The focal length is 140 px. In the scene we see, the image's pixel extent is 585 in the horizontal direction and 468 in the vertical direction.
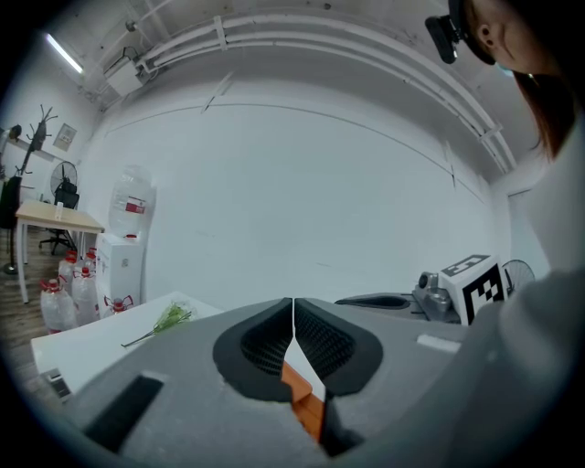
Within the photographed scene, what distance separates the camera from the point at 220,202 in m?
0.803

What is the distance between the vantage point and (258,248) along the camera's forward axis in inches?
30.70

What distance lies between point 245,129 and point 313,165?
23.43 inches

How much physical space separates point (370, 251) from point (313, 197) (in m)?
0.491

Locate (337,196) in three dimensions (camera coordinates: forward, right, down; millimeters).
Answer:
(819, 273, -217)

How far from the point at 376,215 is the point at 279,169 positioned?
0.688 metres

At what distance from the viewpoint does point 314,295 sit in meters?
0.757

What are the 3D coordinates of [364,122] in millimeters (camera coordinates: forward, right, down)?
(885, 579, -897)

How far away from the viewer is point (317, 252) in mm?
784

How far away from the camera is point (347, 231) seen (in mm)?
800

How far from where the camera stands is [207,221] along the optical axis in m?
0.790

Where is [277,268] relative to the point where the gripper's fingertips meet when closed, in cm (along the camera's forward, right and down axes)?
(66.1, -10.0, 15.4)

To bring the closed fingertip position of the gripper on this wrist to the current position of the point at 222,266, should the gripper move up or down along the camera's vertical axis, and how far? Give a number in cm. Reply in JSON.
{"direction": "down", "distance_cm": 15.4}

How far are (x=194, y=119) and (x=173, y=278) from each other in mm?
1345

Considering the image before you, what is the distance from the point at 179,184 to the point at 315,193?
0.975 metres

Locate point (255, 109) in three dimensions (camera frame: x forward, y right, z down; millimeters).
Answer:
(881, -309, -998)

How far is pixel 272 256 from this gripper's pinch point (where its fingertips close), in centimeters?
68.4

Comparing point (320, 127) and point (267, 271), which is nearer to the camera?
point (267, 271)

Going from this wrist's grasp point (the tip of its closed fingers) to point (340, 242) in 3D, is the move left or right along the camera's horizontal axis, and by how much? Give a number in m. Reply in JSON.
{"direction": "right", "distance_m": 0.270}

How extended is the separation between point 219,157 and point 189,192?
1.053ft

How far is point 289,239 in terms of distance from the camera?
31.02 inches

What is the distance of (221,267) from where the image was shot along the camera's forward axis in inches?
30.11

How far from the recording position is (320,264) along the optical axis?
77.8cm
